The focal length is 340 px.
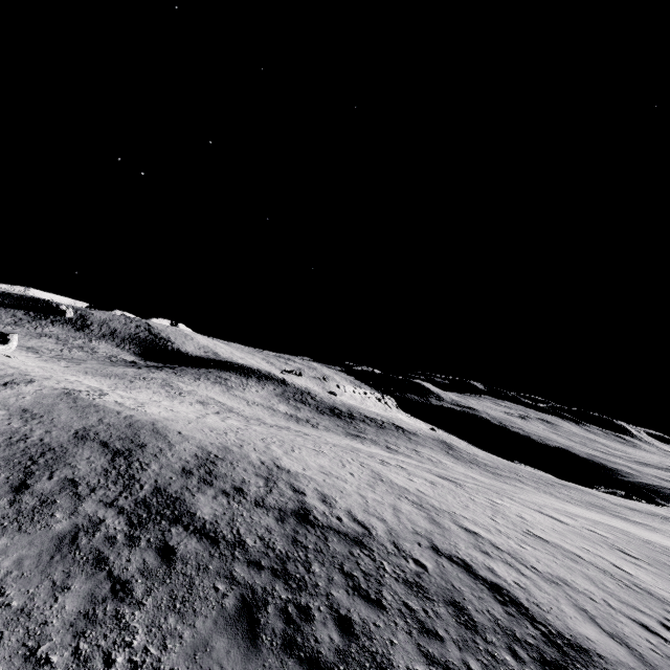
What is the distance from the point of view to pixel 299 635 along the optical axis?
629 centimetres

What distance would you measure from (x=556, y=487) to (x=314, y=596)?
57.5 metres

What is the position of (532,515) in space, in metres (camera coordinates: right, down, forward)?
(10.31, 9.43, 17.50)

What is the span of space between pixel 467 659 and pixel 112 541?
7.79 metres

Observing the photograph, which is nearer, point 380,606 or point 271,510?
point 380,606

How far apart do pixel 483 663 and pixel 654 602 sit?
8974mm

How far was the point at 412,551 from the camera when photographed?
395 inches

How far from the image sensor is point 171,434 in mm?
13938

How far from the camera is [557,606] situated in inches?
364

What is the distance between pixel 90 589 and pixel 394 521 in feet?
28.6

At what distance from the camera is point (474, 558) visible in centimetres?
1059

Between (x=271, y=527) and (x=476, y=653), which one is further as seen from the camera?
(x=271, y=527)

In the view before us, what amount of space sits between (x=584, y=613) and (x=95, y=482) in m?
14.0

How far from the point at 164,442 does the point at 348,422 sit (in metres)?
50.7

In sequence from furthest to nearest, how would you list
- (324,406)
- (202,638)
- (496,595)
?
(324,406), (496,595), (202,638)

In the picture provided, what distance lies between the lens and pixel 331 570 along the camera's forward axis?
820 centimetres

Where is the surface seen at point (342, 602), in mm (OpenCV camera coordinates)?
(171, 5832, 7305)

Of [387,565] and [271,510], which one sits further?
[271,510]

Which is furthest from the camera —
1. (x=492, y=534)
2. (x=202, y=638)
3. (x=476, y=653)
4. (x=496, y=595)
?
(x=492, y=534)

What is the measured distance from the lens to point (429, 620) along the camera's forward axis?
24.4ft

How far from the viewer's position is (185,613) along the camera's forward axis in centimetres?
615

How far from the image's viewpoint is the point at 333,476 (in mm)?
14531

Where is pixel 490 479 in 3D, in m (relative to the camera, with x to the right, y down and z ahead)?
(20.38, 19.00, 43.91)
